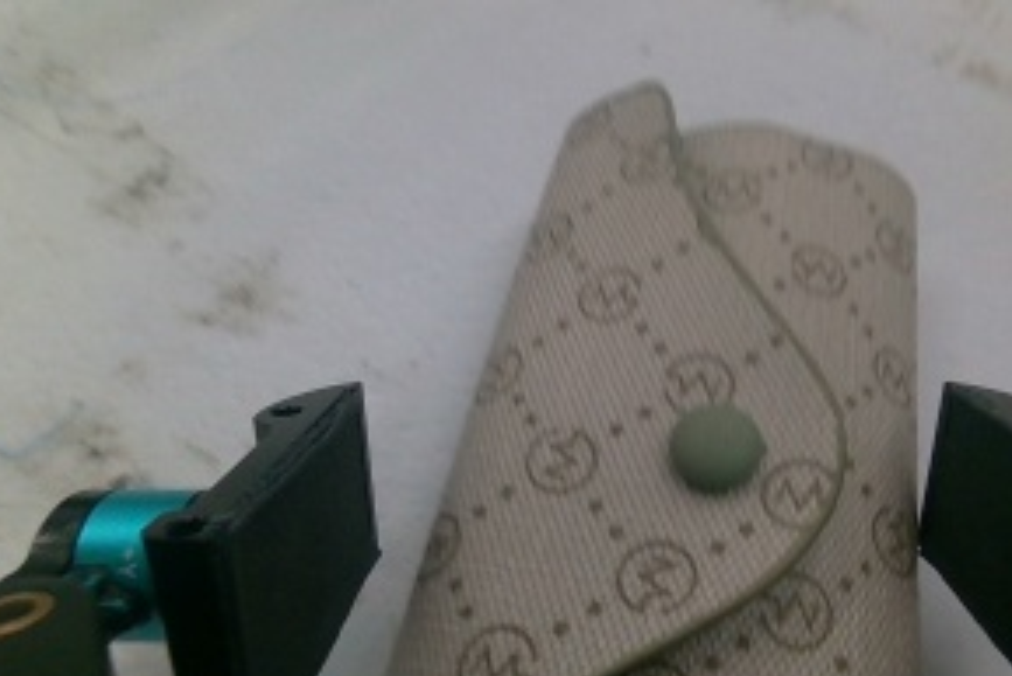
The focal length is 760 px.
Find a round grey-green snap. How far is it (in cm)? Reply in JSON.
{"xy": [719, 446], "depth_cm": 8.5}
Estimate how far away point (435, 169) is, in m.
0.152
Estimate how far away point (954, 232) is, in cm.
14.4
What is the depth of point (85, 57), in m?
0.169
